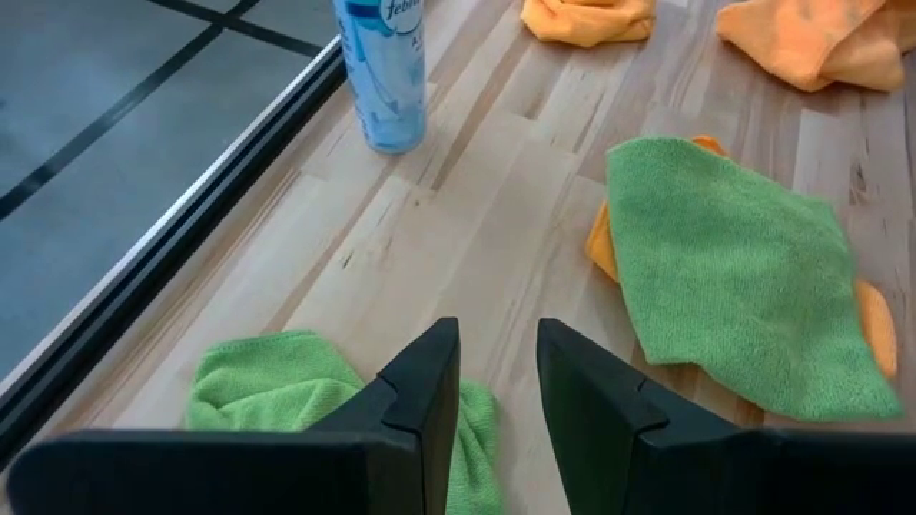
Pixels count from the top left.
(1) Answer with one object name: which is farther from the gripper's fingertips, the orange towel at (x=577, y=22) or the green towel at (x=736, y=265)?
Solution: the orange towel
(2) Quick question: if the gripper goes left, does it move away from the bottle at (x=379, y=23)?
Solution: no
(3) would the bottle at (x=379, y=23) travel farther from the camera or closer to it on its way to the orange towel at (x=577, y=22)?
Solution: farther
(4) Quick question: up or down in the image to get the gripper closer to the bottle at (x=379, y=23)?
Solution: up
